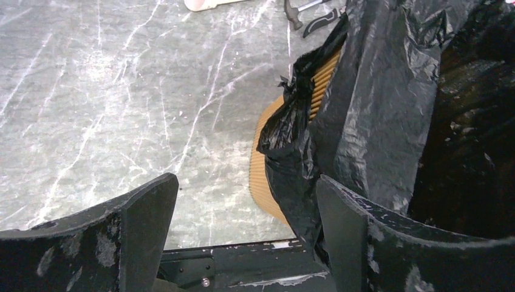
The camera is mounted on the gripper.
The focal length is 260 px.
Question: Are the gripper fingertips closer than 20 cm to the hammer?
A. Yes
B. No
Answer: B.

